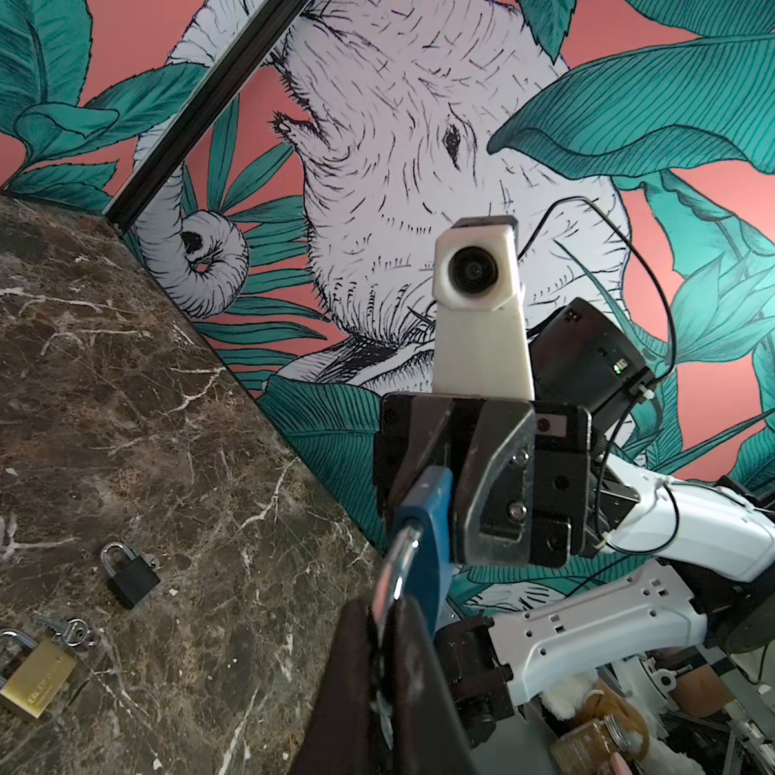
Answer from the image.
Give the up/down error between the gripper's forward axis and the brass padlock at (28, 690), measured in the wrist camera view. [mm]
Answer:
189 mm down.
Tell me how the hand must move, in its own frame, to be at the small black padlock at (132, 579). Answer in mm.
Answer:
197 mm to the left, 209 mm down, 186 mm forward.
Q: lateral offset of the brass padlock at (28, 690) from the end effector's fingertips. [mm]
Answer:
209 mm to the left.
